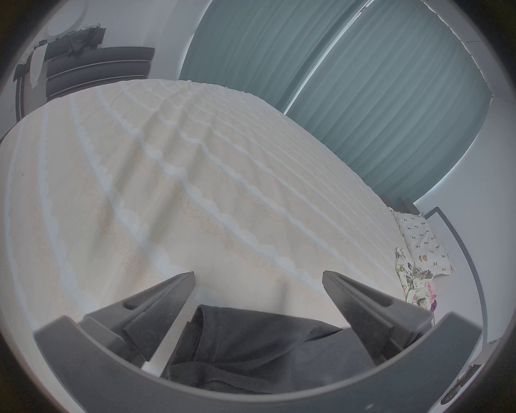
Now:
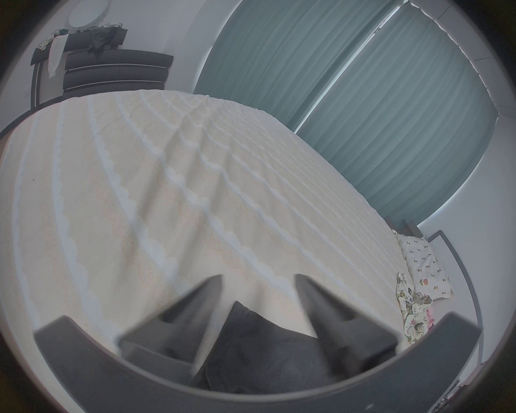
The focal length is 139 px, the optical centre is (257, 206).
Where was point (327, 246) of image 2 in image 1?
[318, 216]
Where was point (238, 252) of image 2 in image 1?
[217, 219]
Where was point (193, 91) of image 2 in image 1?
[178, 81]
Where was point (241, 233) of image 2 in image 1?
[220, 200]
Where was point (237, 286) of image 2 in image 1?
[215, 253]
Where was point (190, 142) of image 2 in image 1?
[170, 121]
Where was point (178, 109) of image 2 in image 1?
[159, 94]
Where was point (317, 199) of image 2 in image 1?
[306, 172]
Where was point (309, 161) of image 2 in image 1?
[299, 138]
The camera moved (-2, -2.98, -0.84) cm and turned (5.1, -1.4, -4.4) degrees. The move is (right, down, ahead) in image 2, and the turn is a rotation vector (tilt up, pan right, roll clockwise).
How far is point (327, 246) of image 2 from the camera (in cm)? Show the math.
Match in image 1: (318, 216)
Lens distortion: too large to triangulate
Estimated depth ~ 26.4 cm
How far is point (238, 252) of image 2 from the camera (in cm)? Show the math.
Match in image 1: (217, 219)
Lens distortion: small
Corrected for the turn = (217, 219) rotated by (-5.1, 1.4, 4.4) degrees = (219, 228)
Disparity in y = 228 - 252 = -24 px
Pixels from centre = 228 - 206 = 22 px
Depth = (focal length * move down - pixels from centre * move ahead) / disparity = (139 * (-2.98) - 22 * (-0.84)) / (-24) = (-414.22 - (-18.48)) / (-24) = -395.74 / (-24) = 16.5 cm
